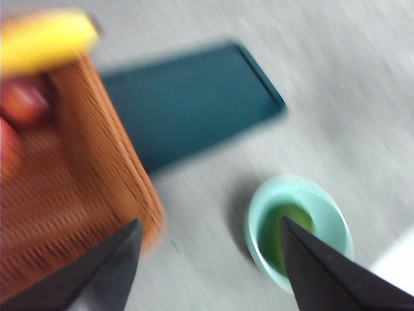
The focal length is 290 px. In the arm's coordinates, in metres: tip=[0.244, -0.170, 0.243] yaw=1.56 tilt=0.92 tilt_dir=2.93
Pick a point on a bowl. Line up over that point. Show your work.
Bowl: at (261, 214)
Going straight down, the gripper lands at: (161, 289)
Gap right in the picture ≈ 0.107 m
Gap up in the picture ≈ 0.080 m
Picture right, in the arm's axes = (cos(yaw), sin(yaw)) = (cos(1.56), sin(1.56)) = (0.011, 1.000)
Picture up, in the arm's axes = (-sin(yaw), cos(yaw)) = (-1.000, 0.011)
Move = gap right · picture right + gap up · picture up = 0.107 · (0.011, 1.000) + 0.080 · (-1.000, 0.011) = (-0.079, 0.108) m
New position = tip + move = (0.244, -0.170) + (-0.079, 0.108) = (0.165, -0.062) m
Length of the move = √((-0.079)² + 0.108²) = 0.134 m
Lined up already (within 0.02 m)? 0.134 ≥ 0.02, so no
